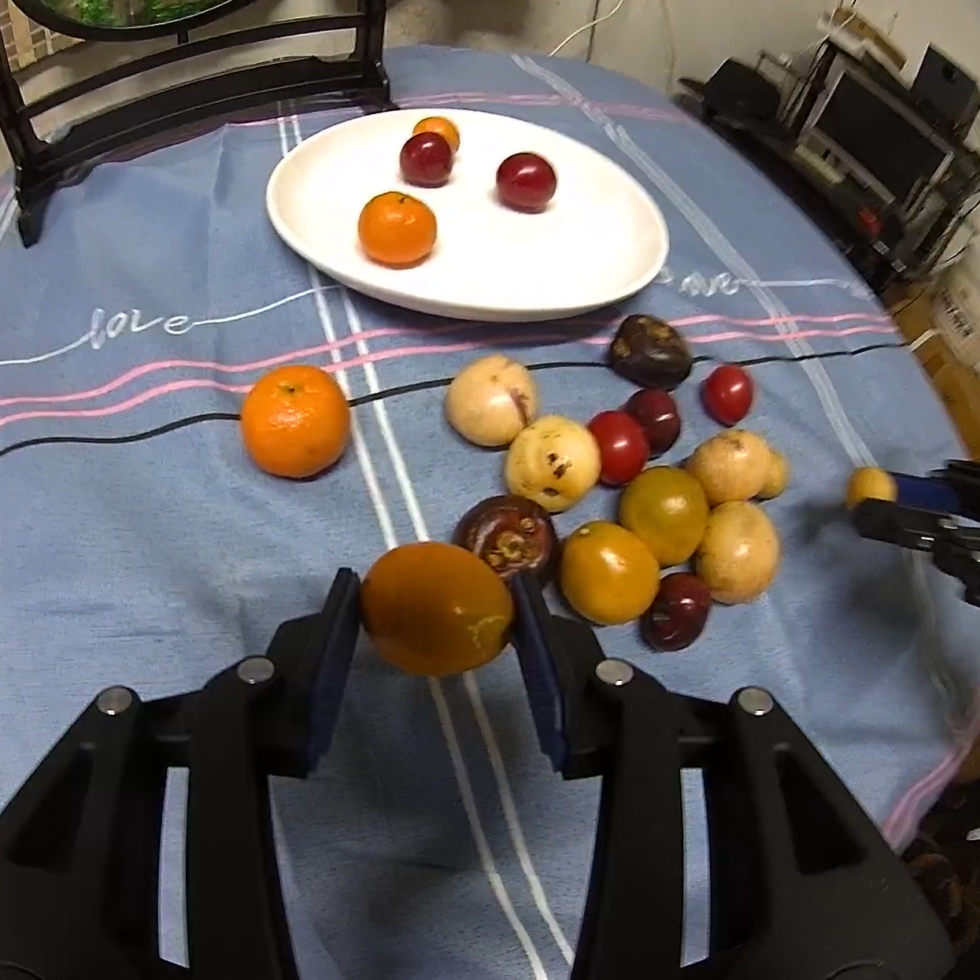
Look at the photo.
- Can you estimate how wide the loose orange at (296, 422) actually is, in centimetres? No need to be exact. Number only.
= 4
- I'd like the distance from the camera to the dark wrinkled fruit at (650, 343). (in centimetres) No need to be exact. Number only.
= 23
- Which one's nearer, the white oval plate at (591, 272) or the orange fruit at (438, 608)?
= orange fruit
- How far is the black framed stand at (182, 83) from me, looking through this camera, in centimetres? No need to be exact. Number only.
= 29
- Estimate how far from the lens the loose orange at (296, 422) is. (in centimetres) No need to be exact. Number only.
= 18
